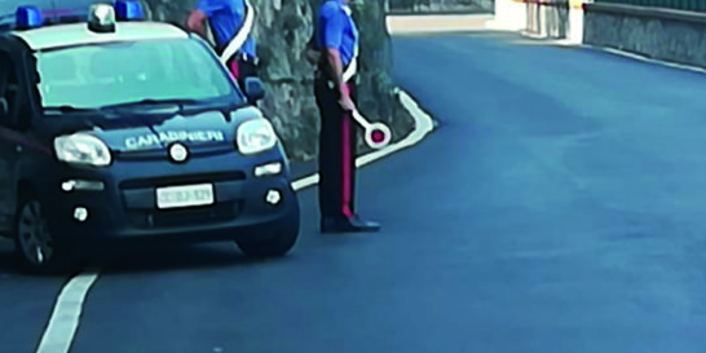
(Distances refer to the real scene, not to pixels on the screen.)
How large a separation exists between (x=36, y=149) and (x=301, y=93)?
12.2m

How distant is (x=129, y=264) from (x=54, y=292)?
1.51 m

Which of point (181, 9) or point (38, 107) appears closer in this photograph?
point (38, 107)

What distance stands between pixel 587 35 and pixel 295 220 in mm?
41158

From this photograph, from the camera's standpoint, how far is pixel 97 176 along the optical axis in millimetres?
14964

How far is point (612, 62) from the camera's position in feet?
148

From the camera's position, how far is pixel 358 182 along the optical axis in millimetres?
21221

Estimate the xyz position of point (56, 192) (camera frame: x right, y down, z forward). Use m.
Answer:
(-1.91, 0.10, 14.99)

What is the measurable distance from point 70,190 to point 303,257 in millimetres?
1656

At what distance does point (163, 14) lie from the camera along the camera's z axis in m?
26.3

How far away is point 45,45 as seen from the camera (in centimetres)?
1632

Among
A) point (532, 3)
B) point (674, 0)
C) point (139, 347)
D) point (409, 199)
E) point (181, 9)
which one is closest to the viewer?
point (139, 347)

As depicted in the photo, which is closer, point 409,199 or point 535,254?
point 535,254

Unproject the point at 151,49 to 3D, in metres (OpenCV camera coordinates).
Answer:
(-1.42, -0.89, 16.45)

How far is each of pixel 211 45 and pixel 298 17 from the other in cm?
1180

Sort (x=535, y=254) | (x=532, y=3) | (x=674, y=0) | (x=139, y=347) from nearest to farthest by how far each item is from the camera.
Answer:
1. (x=139, y=347)
2. (x=535, y=254)
3. (x=674, y=0)
4. (x=532, y=3)

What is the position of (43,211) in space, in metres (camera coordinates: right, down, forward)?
(-2.01, 0.23, 15.11)

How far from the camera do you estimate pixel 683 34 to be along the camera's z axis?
44.7 metres

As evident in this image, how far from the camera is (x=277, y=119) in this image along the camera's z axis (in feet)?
86.8

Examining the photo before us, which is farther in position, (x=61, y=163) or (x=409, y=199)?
(x=409, y=199)

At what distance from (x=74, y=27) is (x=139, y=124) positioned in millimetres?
1706

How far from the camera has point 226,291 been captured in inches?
547

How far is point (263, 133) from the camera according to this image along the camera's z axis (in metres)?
15.6
